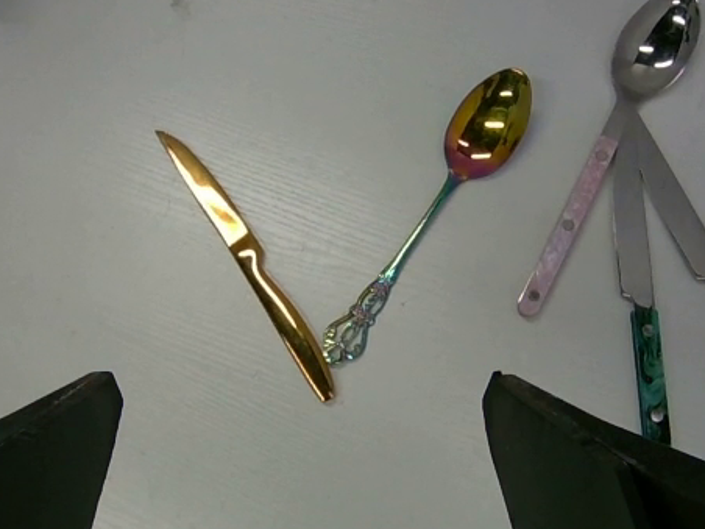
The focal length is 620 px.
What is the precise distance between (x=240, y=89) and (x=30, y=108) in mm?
159

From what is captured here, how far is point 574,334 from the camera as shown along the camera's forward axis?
1.172ft

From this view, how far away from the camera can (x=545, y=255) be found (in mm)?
367

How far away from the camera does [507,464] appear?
13.3 centimetres

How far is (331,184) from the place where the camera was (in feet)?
1.30

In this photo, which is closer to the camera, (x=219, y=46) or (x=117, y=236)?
(x=117, y=236)

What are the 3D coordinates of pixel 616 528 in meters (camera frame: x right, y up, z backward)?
(0.037, -0.037, -0.087)

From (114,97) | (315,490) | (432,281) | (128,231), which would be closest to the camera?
(315,490)

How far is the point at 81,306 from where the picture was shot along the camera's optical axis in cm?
39.1

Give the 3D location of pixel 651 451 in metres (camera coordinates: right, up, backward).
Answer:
(0.045, -0.028, -0.095)

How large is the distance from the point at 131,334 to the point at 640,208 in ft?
1.04

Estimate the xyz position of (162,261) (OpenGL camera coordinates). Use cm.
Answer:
(-12.4, 0.2, -39.3)

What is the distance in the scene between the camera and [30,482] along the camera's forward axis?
97 mm

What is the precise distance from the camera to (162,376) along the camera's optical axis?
37.3cm

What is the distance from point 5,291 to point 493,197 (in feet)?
1.07

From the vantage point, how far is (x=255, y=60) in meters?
0.42

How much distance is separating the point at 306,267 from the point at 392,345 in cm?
7.2

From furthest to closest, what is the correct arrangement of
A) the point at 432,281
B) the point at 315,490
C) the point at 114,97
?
the point at 114,97
the point at 432,281
the point at 315,490

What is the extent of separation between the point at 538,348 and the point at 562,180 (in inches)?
4.04

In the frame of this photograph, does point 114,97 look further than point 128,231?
Yes

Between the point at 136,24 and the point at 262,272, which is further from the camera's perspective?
the point at 136,24

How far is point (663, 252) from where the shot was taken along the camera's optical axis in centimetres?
36.4

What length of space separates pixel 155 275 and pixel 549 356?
0.807 feet
